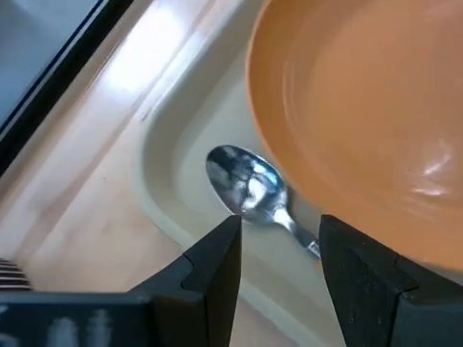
(1) Compared with the jaws, is the spoon at pixel (249, 188) on the left or the right? Reply in plain English.
Solution: My answer: left.
